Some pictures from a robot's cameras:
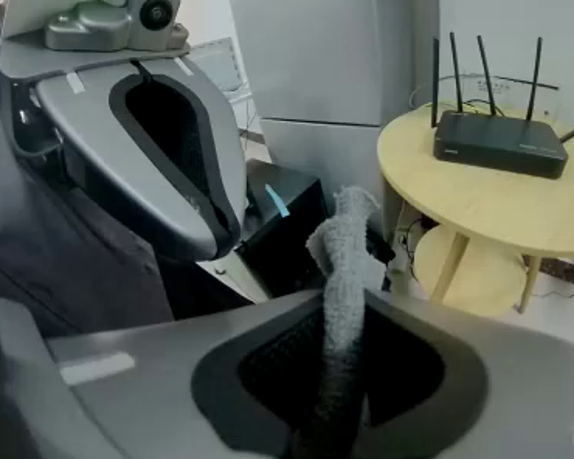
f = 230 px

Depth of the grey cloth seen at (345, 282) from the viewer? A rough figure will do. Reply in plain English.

The z-distance from the camera to the grey cloth seen at (345, 282) is 96 mm.

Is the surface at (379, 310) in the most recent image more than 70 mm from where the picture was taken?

yes

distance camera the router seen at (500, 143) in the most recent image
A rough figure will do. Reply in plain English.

The distance between the lens and the router seen at (500, 143) in the most recent image is 273 mm.

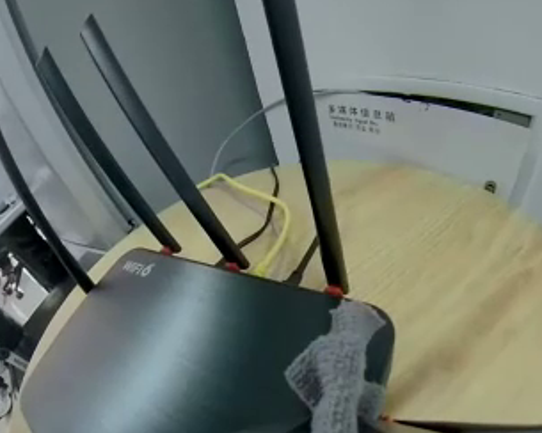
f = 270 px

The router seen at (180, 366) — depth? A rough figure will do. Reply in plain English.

Seen from the camera, the router seen at (180, 366) lies at a depth of 134 mm.

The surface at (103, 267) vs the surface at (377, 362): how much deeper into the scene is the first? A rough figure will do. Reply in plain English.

The surface at (103, 267) is farther from the camera than the surface at (377, 362) by 230 mm.

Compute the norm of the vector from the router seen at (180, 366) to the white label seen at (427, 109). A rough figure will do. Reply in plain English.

The real-world distance between the router seen at (180, 366) and the white label seen at (427, 109) is approximately 339 mm.

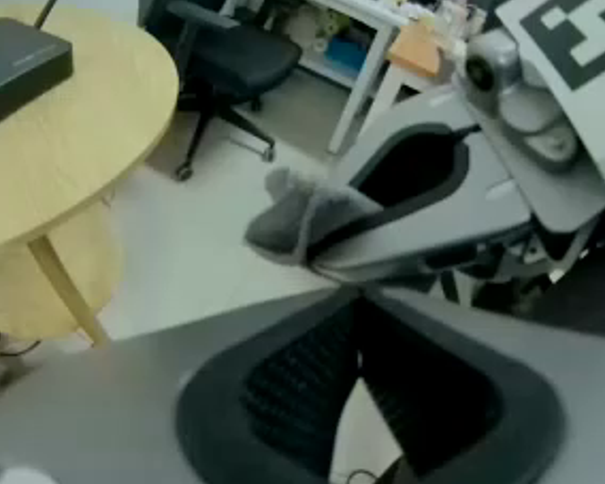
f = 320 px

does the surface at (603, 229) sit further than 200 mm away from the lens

no

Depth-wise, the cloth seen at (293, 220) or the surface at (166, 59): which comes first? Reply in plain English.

Out of the cloth seen at (293, 220) and the surface at (166, 59), closest to the camera is the cloth seen at (293, 220).

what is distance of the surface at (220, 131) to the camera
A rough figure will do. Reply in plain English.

The camera is separated from the surface at (220, 131) by 1283 mm.

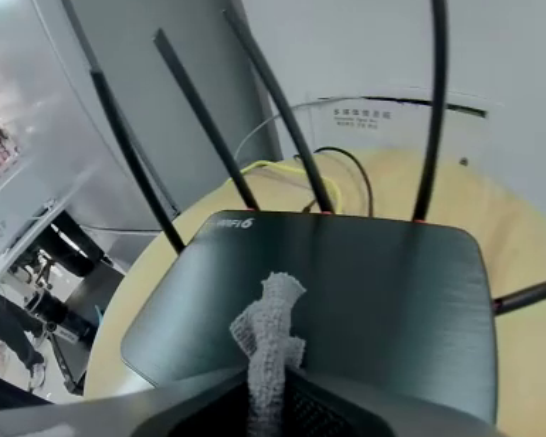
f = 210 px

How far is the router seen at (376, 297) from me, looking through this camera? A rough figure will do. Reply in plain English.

The router seen at (376, 297) is at a depth of 116 mm.

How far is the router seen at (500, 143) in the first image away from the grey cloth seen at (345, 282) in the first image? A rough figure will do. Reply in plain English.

The straight-line distance between the router seen at (500, 143) in the first image and the grey cloth seen at (345, 282) in the first image is 408 mm.

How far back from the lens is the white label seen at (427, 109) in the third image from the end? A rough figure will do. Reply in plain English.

The depth of the white label seen at (427, 109) in the third image from the end is 277 mm.

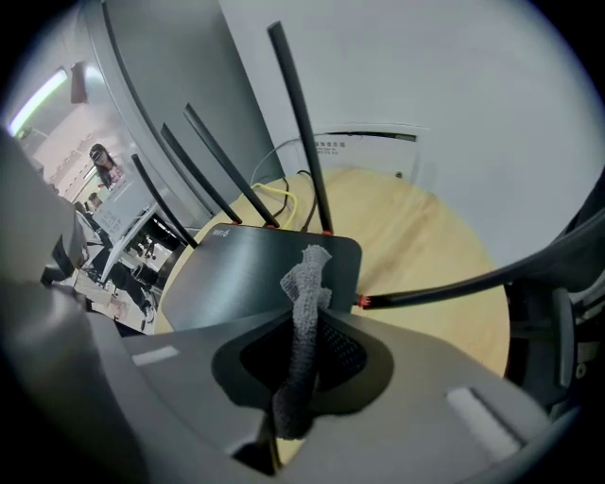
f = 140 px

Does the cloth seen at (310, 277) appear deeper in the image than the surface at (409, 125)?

no

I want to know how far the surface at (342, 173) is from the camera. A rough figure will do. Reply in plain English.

Relative to the camera, the surface at (342, 173) sits at a depth of 317 mm.

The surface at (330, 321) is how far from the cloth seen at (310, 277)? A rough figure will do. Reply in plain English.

A string stretched from the cloth seen at (310, 277) to the surface at (330, 321) would measure 34 mm.

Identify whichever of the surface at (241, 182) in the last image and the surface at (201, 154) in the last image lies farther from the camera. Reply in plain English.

Of the surface at (241, 182) in the last image and the surface at (201, 154) in the last image, the camera is farther from the surface at (201, 154) in the last image.

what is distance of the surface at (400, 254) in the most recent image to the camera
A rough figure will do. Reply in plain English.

The depth of the surface at (400, 254) in the most recent image is 161 mm.

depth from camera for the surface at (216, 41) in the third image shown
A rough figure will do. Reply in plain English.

The distance between the camera and the surface at (216, 41) in the third image shown comes out to 1049 mm.

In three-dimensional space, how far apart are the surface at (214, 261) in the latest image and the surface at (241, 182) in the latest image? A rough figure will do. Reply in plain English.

From the surface at (214, 261) in the latest image to the surface at (241, 182) in the latest image it is 111 mm.

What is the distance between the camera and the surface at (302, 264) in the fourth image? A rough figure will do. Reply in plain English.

The range from the camera to the surface at (302, 264) in the fourth image is 149 mm.

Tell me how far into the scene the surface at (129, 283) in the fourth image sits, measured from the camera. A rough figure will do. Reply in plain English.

The surface at (129, 283) in the fourth image sits 244 mm from the camera.

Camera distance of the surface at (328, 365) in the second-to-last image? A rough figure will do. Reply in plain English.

The range from the camera to the surface at (328, 365) in the second-to-last image is 92 mm.

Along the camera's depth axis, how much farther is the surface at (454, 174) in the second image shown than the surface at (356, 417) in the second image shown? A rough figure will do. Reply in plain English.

The camera's distance to the surface at (454, 174) in the second image shown is greater than its distance to the surface at (356, 417) in the second image shown by 206 mm.

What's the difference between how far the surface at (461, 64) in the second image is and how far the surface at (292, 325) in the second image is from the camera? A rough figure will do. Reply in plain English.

Along the depth axis, the surface at (461, 64) in the second image lies beyond the surface at (292, 325) in the second image by 106 mm.

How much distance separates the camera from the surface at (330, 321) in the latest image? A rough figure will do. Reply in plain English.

The distance between the camera and the surface at (330, 321) in the latest image comes out to 81 mm.

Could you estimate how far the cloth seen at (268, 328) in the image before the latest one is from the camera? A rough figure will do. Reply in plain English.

The camera sees the cloth seen at (268, 328) in the image before the latest one at a depth of 92 mm.

